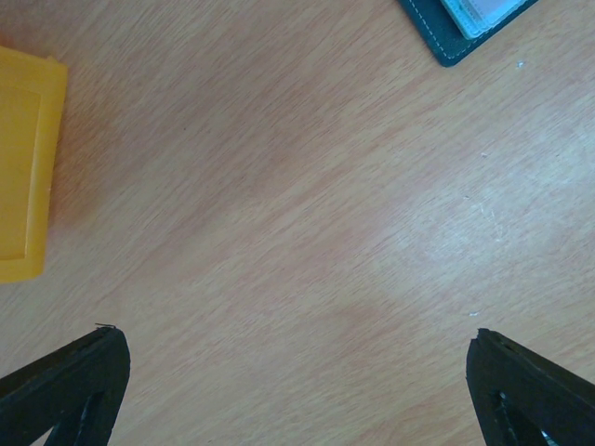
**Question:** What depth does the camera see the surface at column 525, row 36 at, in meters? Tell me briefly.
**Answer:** 0.168 metres or so.

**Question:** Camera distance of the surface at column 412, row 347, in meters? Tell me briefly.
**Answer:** 0.226 metres.

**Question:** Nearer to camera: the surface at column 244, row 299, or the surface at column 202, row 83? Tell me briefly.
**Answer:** The surface at column 202, row 83, it seems.

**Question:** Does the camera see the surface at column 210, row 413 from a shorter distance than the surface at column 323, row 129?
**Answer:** no

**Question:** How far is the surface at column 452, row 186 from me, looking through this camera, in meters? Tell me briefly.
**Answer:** 0.193 metres or so.

